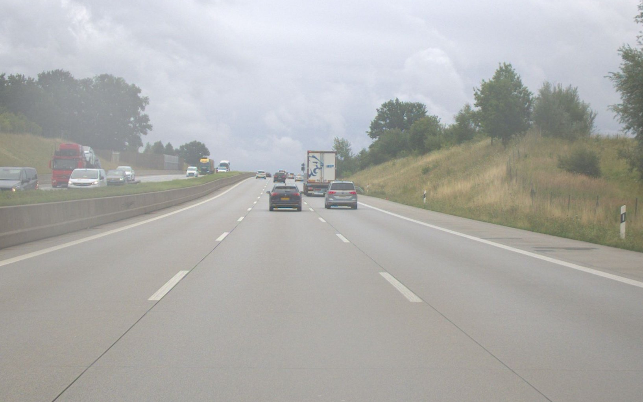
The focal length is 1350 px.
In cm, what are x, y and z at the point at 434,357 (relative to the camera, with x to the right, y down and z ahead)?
(102, 140, 1217)

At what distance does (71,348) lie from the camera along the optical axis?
12500mm

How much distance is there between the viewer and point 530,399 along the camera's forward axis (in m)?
9.89

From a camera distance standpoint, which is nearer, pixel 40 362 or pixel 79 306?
pixel 40 362

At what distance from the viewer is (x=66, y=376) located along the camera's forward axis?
418 inches

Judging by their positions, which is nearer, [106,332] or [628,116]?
[106,332]

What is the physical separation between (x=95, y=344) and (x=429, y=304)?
19.8 ft

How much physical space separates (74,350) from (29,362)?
0.92m

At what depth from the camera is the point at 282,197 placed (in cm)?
6952

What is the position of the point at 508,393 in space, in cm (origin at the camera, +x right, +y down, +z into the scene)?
(140, 143, 1014)

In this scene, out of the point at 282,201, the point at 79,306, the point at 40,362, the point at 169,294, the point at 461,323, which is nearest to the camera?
the point at 40,362

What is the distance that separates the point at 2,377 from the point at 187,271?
42.7 ft

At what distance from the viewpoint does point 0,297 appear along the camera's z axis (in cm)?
1778

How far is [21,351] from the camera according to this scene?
1226 centimetres

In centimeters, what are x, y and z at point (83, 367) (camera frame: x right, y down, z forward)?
(-199, 138, 1120)

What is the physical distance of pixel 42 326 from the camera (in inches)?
563

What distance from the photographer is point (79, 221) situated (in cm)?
4164

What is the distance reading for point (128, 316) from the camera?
15.5 m

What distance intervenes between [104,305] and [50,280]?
13.8ft

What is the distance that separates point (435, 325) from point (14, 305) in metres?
5.36

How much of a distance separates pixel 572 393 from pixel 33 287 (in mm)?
11241

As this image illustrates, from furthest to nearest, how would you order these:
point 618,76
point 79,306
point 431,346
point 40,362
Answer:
1. point 618,76
2. point 79,306
3. point 431,346
4. point 40,362

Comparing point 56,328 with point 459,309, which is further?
point 459,309
